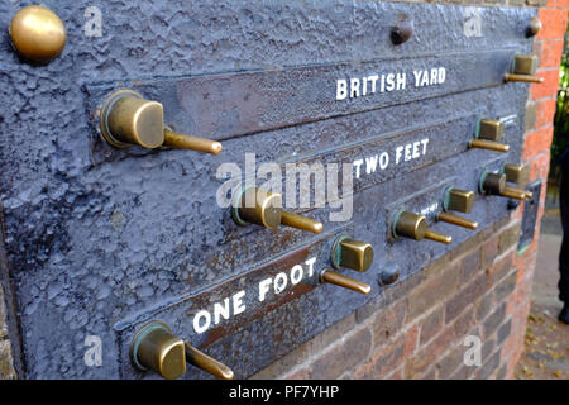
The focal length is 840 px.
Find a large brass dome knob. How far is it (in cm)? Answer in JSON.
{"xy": [38, 33], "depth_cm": 57.9}
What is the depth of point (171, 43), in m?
0.677
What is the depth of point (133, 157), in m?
0.667
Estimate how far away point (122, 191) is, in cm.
66.6
